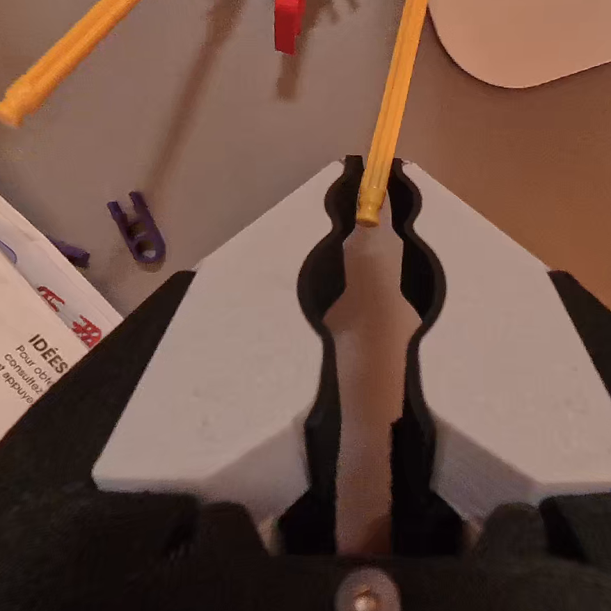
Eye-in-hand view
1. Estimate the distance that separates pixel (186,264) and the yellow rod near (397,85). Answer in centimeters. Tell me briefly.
~9.9 cm
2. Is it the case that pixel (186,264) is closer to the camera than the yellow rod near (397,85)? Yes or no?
no
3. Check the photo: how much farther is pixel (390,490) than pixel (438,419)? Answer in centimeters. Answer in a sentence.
Depth difference is 14.2 cm.
